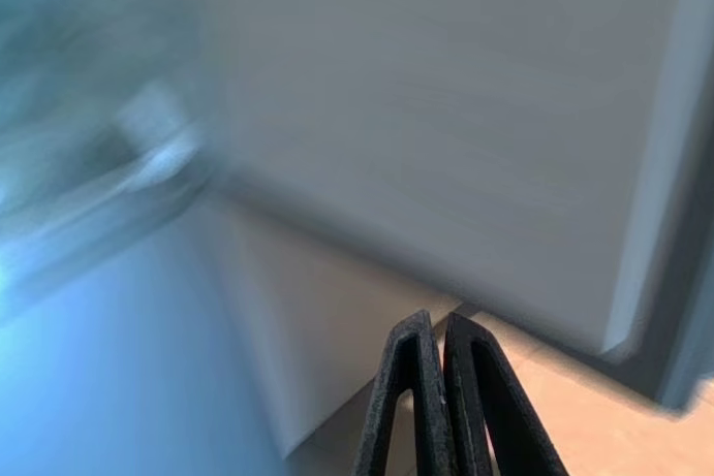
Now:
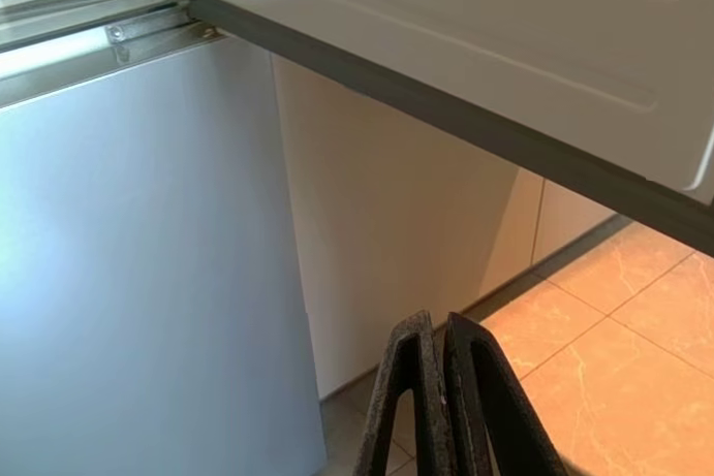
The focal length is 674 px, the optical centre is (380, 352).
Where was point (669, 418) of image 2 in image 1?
[624, 427]
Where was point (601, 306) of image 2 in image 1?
hidden
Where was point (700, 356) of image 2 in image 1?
hidden
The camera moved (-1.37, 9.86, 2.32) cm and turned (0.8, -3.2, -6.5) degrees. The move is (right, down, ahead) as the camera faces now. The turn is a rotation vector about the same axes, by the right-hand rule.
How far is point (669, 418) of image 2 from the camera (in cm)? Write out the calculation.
Same point in image 1: (624, 427)
Lens distortion: small
With the camera's turn undone = (624, 427) rotated by (-0.8, 3.2, 6.5) degrees = (657, 468)
Parallax in y = 468 - 418 = 50 px
Pixels from centre = 468 - 352 = 116 px
Depth = (focal length * move down - pixels from centre * move ahead) / parallax = (674 * 9.86 - 116 * 2.32) / 50 = (6645.64 - 269.12) / 50 = 6376.52 / 50 = 127.5 cm
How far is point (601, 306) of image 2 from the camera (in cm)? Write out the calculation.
Same point in image 1: hidden, so can't triangulate
Depth by eye ~ 150.3 cm
